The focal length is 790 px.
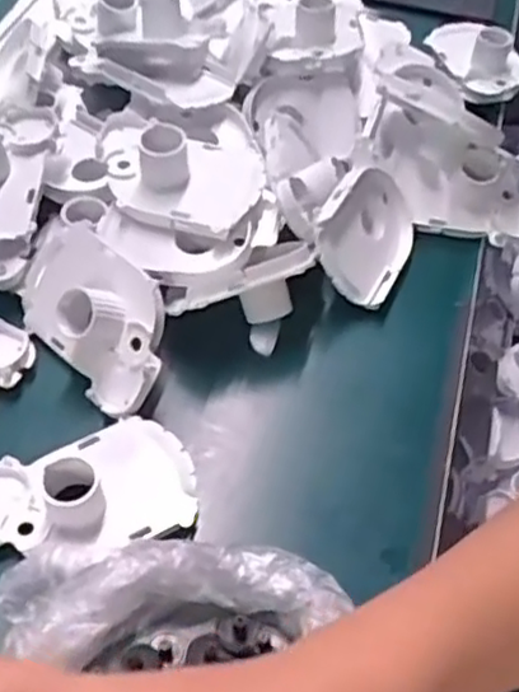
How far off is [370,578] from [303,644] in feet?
0.444

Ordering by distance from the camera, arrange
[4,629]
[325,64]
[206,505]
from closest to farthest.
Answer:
[4,629] → [206,505] → [325,64]

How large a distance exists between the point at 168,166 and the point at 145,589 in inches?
9.08

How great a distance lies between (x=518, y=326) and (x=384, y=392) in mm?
395

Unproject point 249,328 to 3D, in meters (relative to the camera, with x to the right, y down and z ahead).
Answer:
(-0.005, -0.009, 0.461)

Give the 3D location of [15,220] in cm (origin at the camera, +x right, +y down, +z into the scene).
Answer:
(-13.5, -6.8, 45.1)

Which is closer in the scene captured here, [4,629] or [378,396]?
[4,629]

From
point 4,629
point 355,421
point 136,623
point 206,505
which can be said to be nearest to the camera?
point 4,629

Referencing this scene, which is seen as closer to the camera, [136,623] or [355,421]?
[136,623]

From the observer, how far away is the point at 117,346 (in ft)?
1.362

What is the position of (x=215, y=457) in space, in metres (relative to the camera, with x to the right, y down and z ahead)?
(-0.023, 0.058, 0.409)

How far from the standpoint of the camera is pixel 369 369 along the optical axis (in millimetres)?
470

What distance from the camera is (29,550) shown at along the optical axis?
0.358m

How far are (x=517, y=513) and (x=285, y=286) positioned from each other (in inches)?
6.97

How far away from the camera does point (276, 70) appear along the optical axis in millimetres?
531

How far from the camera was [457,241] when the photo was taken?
51.0cm

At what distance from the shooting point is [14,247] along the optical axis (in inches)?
17.65

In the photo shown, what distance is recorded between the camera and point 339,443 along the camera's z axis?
435mm

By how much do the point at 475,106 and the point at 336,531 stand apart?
0.357 m

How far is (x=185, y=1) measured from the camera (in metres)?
0.641

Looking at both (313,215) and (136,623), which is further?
(313,215)

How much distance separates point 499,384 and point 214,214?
36.1cm

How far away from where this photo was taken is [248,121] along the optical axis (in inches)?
19.97
